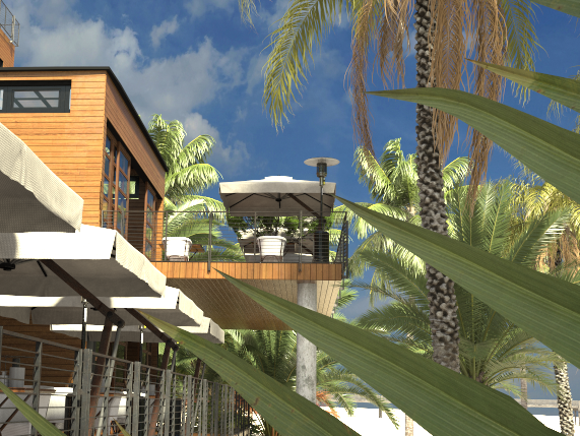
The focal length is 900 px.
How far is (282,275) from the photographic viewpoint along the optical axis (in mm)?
16964

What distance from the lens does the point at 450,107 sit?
0.75 ft

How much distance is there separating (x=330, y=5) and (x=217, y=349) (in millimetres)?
16757

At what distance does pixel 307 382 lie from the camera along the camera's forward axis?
55.8 feet

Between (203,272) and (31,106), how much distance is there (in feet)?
15.9

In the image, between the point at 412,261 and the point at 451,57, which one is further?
the point at 412,261

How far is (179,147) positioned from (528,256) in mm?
29560

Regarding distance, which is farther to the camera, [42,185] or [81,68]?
[81,68]

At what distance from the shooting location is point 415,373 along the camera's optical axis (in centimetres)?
20

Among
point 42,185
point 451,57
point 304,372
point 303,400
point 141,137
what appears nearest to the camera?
point 303,400

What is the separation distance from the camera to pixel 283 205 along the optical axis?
2087 cm

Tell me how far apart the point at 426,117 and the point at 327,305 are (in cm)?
803

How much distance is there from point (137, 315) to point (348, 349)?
10.8m

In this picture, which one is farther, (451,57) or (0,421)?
(451,57)

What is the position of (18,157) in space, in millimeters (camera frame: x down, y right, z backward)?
(-287, -1269, -4140)

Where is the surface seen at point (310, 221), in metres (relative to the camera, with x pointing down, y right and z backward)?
(0.08, 0.51, -23.34)

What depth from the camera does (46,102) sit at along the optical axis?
58.1 feet

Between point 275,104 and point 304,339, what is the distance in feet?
14.7

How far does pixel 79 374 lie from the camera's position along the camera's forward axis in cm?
560

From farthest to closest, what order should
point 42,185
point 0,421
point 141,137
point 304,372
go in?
point 141,137 → point 304,372 → point 0,421 → point 42,185

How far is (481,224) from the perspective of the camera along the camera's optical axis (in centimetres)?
1468

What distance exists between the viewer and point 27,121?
57.2 ft

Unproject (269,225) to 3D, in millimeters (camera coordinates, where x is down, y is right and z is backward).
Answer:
(188, -532, -23337)
